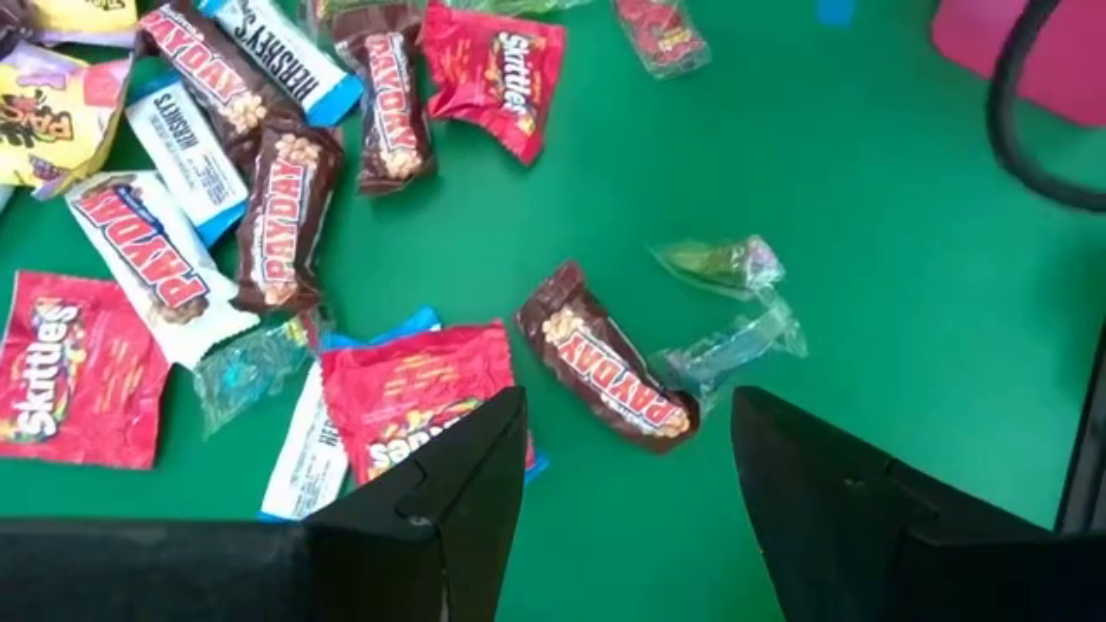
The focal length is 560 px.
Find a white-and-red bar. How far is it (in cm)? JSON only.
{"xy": [149, 260], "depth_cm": 24.2}
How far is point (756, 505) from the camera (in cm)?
9.3
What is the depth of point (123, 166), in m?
0.268
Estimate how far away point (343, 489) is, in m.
0.252
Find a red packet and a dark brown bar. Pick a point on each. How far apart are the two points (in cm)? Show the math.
Red packet: pixel (78, 367), depth ≈ 24.8 cm
Dark brown bar: pixel (607, 353), depth ≈ 24.5 cm
Offset across the image ≈ 23.6 cm
Depth offset = 24.8 − 24.5 = 0.3 cm
Total distance = √(offset across the image² + depth offset²) = √(23.6² + 0.3²) = 23.6 cm
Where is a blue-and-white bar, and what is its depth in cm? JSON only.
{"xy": [284, 50], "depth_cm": 27.4}
